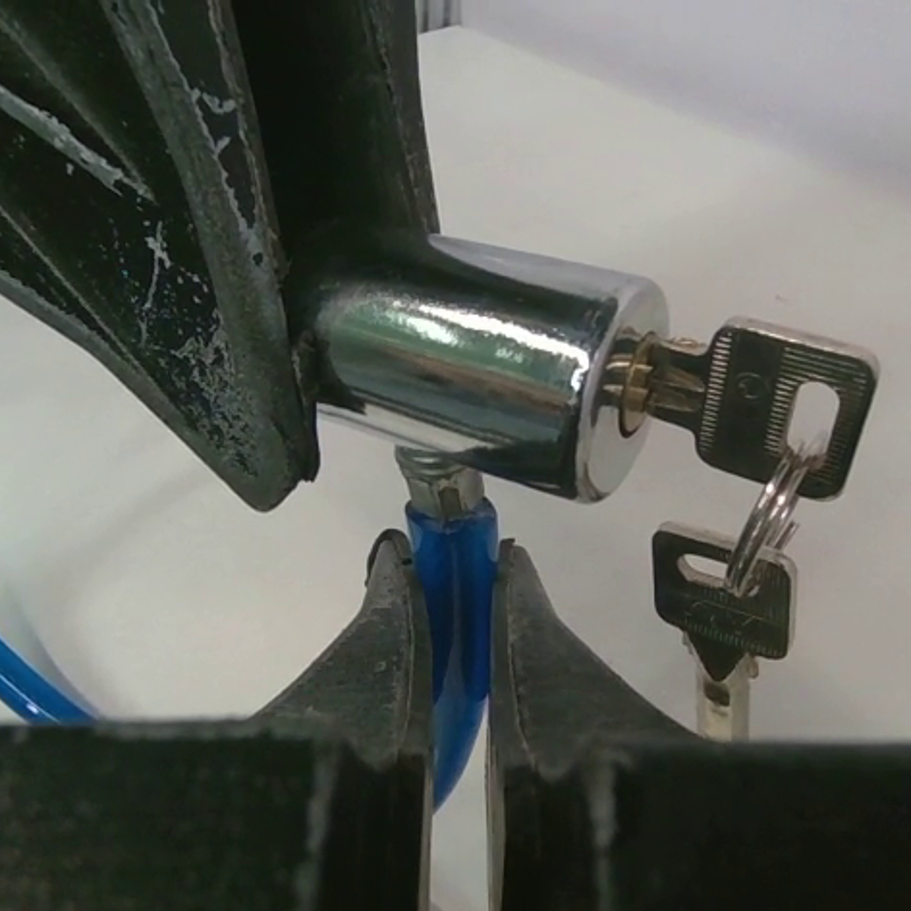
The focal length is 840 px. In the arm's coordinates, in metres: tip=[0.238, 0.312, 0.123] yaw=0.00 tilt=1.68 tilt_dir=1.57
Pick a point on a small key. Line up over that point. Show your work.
Small key: pixel (722, 390)
Going straight down, the gripper lands at: (451, 836)
Error right in the picture ~ 0.024 m
Error up in the picture ~ -0.029 m (as if seen from straight overhead; perspective puts the point's pixel above the landing spot)
Picture right, in the arm's axes = (cos(yaw), sin(yaw)) = (cos(0.00), sin(0.00)) = (1.000, 0.000)
Picture up, in the arm's axes = (-sin(yaw), cos(yaw)) = (0.000, 1.000)
Move = error right * picture right + error up * picture up = 0.024 * (1.000, 0.000) + (-0.029) * (0.000, 1.000) = (0.024, -0.029) m
Goal = tip + move = (0.238, 0.312) + (0.024, -0.029) = (0.262, 0.283) m
Length of the move = sqrt(0.024**2 + (-0.029)**2) = 0.038 m
Lined up before the move (within 0.02 m)? 0.038 >= 0.02, so no
